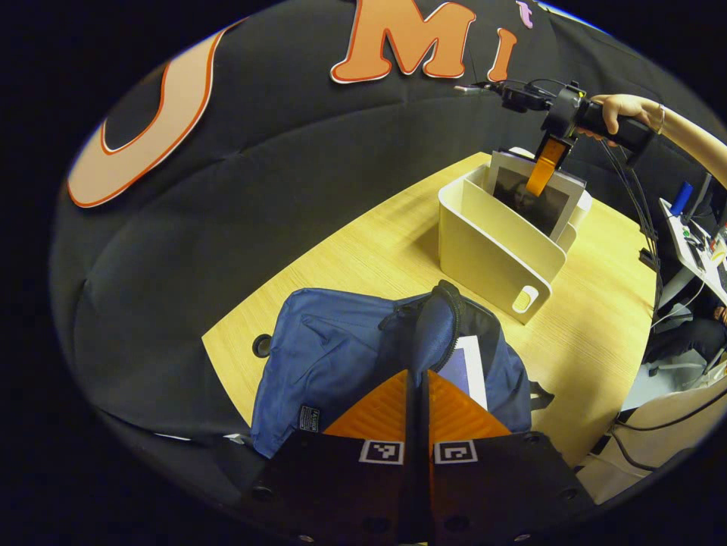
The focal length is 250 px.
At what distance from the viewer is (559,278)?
0.404 meters

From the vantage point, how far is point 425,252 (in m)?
0.527

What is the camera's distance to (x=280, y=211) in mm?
435

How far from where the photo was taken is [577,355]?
294mm

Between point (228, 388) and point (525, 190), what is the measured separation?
72.1cm

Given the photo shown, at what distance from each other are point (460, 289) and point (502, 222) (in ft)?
0.569

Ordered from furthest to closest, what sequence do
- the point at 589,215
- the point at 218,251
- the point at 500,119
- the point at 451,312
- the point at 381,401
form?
the point at 500,119 → the point at 589,215 → the point at 218,251 → the point at 451,312 → the point at 381,401

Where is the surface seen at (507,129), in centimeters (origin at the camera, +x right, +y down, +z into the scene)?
(57.6, -72.1, 73.5)

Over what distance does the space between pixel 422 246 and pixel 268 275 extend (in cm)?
36.5

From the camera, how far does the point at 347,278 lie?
1.706 ft

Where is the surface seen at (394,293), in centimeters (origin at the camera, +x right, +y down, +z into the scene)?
(6.2, 4.7, 47.9)

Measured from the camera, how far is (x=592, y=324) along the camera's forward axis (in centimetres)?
31.6

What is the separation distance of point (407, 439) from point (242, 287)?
51.8cm

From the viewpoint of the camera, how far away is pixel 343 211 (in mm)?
569

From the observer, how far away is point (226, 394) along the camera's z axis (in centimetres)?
43.9

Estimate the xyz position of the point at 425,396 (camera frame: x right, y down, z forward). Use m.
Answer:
(0.029, 0.071, 0.105)

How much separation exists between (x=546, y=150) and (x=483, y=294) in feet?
1.036

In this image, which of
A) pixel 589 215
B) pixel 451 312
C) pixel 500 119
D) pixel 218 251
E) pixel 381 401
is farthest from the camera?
pixel 500 119

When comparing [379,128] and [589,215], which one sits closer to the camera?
[379,128]

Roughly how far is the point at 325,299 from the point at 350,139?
33.7cm

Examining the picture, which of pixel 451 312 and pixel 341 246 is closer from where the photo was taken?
pixel 451 312

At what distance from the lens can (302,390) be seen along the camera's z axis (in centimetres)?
29.8

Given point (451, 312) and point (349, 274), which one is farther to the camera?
point (349, 274)
